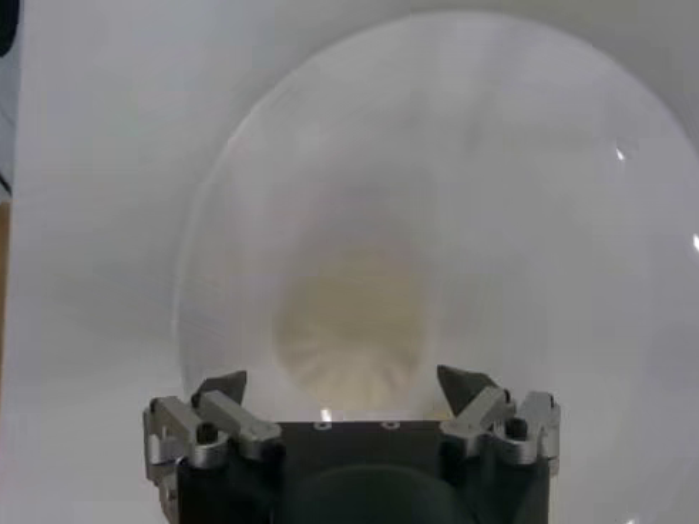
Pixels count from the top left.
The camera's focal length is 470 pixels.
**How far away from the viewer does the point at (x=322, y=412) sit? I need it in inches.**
9.8 inches

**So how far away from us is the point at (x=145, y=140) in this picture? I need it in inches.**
9.2 inches

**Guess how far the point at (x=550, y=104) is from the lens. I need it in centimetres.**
26.2 centimetres

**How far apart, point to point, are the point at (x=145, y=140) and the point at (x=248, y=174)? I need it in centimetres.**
5.6 centimetres

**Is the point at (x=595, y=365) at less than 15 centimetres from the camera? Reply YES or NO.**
NO

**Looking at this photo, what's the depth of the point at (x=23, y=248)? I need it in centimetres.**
22.2 centimetres

